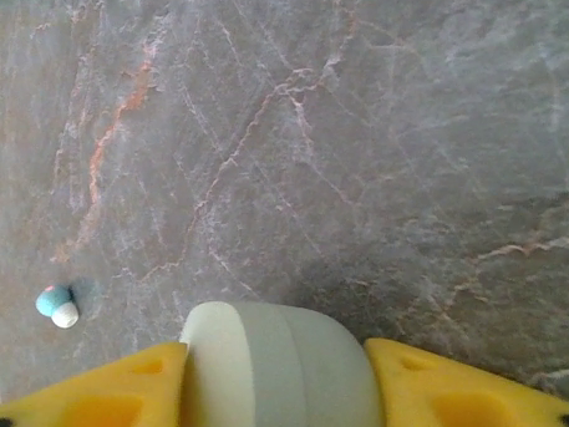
Along the viewing direction, how far away is pixel [443, 362]? about 8.1 centimetres
Along the viewing direction, how far away is the mint case at [279, 403]? about 7.3 centimetres
Along the viewing direction, how far away is pixel [143, 376]? about 7.7 centimetres
Along the viewing direction, how far away is pixel [243, 54]? about 10.8 centimetres
Along the viewing direction, how far away is pixel [186, 341]? about 9.5 centimetres
Along the viewing direction, how far away is pixel [56, 123]? about 21.7 centimetres
Quick one: depth of pixel [250, 215]? about 11.9 centimetres
I want to know how far pixel [371, 112] is from the camera. about 8.5 centimetres
